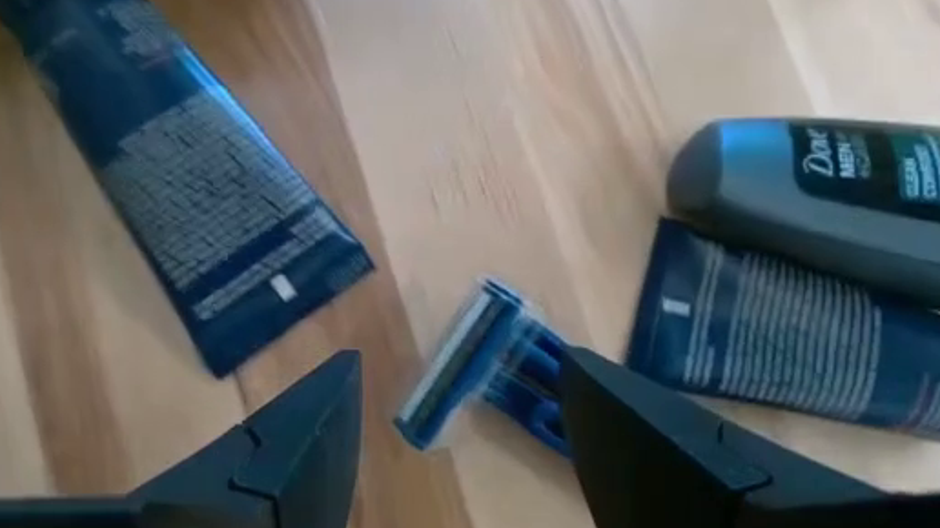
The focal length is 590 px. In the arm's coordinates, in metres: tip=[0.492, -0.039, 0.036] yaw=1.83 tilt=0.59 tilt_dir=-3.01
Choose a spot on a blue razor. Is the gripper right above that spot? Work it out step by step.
Blue razor: pixel (478, 379)
Where the gripper would land: (451, 373)
Offset right in the picture ≈ 0.007 m
Offset up in the picture ≈ -0.001 m
Picture right, in the arm's axes = (cos(yaw), sin(yaw)) = (cos(1.83), sin(1.83)) = (-0.256, 0.967)
Picture up, in the arm's axes = (-sin(yaw), cos(yaw)) = (-0.967, -0.256)
Move = offset right × picture right + offset up × picture up = 0.007 × (-0.256, 0.967) + (-0.001) × (-0.967, -0.256) = (-0.001, 0.007) m
Target = tip + move = (0.492, -0.039) + (-0.001, 0.007) = (0.491, -0.032) m
Length of the move = √((-0.001)² + 0.007²) = 0.007 m
Lined up (within 0.02 m)? 0.007 < 0.02, so yes
